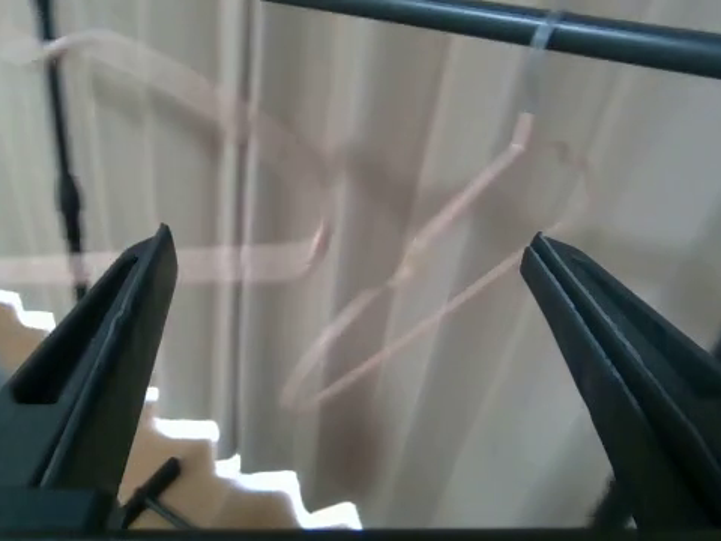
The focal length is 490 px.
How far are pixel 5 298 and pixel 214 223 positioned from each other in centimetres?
82.8

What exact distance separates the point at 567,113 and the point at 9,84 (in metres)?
0.940

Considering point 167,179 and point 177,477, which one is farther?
point 177,477

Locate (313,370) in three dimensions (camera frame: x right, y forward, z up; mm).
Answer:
(-91, 929, -192)

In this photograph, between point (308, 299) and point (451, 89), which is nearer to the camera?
point (451, 89)

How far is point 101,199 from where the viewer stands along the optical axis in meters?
0.910

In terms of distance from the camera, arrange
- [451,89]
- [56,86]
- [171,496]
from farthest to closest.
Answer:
[171,496]
[56,86]
[451,89]

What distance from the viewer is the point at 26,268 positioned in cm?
114.1

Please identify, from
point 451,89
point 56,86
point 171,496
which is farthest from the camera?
point 171,496

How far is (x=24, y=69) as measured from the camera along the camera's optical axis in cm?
82.2

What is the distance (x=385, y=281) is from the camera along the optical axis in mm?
764

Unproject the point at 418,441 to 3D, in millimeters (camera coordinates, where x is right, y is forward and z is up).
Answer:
(107, 924, -320)

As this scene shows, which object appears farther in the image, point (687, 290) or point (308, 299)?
point (308, 299)

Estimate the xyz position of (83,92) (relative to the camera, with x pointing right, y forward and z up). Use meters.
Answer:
(-0.476, 0.796, 0.307)

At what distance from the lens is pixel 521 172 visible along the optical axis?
2.058 ft

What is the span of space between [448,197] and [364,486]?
685 millimetres

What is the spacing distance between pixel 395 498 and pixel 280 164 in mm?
735

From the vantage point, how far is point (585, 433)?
2.527ft

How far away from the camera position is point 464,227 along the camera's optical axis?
2.271 ft

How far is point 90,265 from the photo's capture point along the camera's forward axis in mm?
1025

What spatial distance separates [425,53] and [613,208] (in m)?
0.292

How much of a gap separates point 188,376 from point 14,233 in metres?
0.546

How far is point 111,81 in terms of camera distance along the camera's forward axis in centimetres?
78.5
